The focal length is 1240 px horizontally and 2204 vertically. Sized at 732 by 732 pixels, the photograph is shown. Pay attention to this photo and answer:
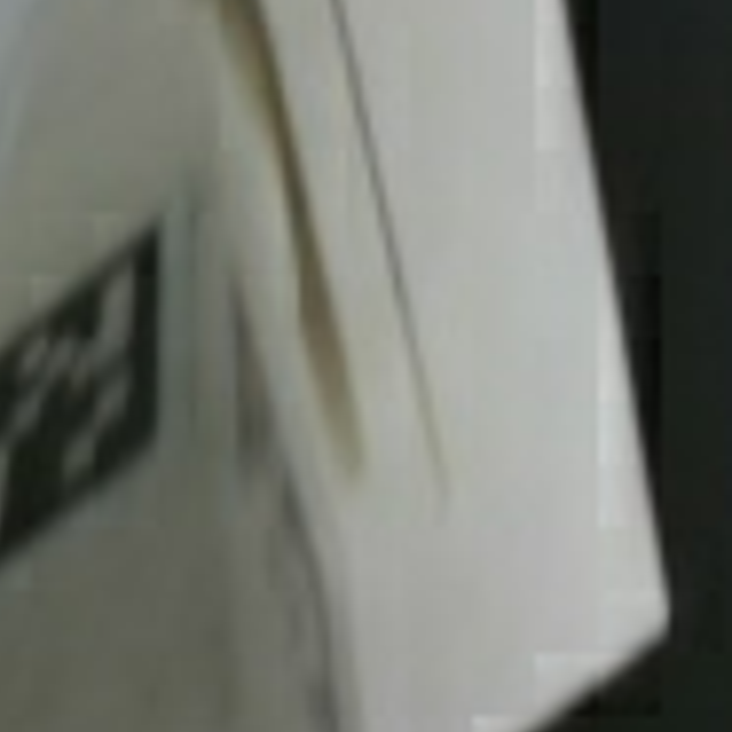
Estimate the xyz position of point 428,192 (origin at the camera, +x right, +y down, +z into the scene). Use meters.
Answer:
(0.007, -0.010, 0.131)

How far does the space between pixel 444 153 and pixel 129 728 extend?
6.3 centimetres

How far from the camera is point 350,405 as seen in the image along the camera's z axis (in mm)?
137

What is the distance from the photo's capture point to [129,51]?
12.8 cm

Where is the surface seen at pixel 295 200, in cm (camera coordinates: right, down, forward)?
(-0.8, -1.0, 13.5)

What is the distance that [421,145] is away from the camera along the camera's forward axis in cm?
13.0

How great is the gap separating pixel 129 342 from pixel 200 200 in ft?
0.05

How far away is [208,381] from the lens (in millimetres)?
91

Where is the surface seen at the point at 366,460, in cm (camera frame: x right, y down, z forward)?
(0.0, 0.6, 13.8)

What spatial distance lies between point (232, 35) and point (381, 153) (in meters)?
0.02

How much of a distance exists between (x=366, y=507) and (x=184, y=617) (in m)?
0.06

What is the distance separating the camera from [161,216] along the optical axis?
4.12 inches

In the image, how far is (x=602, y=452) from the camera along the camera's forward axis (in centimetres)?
14.3

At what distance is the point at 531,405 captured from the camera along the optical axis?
140mm

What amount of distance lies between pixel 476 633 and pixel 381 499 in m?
0.01

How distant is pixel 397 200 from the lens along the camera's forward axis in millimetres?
131

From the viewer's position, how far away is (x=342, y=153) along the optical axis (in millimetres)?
128
